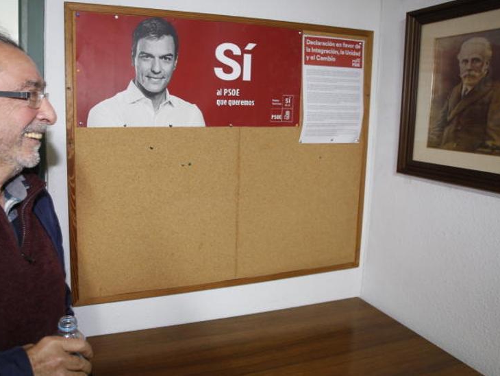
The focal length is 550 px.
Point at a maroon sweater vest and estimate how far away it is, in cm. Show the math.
Location: (11, 280)
Edges: (5, 348), (27, 175)
Size in the image = sqrt((27 - 5)**2 + (348 - 175)**2) = 174 px
True size ~ 30.6 cm
Depth = focal length * true size / size in the image = 550 * 30.6 / 174 = 96.7 cm
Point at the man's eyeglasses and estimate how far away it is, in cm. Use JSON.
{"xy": [16, 95], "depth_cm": 96.0}
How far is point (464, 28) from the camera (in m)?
1.394
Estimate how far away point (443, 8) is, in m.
1.435
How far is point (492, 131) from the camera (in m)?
1.335
